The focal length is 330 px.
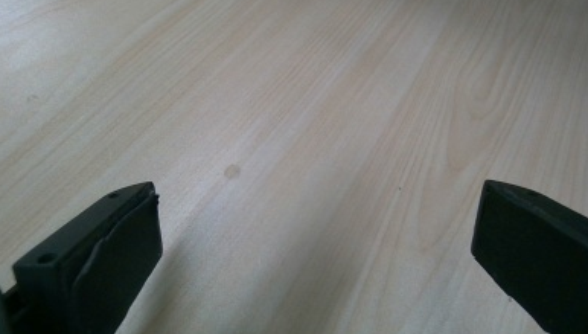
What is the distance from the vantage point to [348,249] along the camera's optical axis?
12.9 centimetres

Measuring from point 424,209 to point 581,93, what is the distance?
14.4cm

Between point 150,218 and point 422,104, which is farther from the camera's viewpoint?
point 422,104

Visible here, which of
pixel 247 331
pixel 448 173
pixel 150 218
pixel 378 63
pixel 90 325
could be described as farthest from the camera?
pixel 378 63

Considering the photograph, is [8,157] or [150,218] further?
[8,157]

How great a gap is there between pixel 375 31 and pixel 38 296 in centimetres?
18.9

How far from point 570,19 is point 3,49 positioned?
334mm

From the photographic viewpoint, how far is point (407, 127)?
16.3cm

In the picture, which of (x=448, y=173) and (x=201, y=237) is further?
(x=448, y=173)

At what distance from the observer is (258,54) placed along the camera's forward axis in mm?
163

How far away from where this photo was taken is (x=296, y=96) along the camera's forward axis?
156mm

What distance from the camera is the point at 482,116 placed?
0.580ft

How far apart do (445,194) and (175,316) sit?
12.1 cm

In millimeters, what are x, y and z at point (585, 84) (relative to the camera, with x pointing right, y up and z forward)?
(178, 50, 208)

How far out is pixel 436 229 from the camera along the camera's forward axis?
14.1cm

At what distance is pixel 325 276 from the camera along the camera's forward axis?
0.12 m

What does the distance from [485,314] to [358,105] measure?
0.10 metres

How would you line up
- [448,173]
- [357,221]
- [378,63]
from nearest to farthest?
[357,221], [448,173], [378,63]

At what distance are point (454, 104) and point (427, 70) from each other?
0.078ft

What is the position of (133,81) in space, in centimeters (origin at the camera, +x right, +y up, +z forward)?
(-7.0, 3.7, 14.1)

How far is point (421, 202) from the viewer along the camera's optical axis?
0.14 m

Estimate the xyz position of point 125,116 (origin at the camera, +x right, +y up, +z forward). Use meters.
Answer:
(-0.069, 0.021, 0.133)

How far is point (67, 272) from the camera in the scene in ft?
0.18
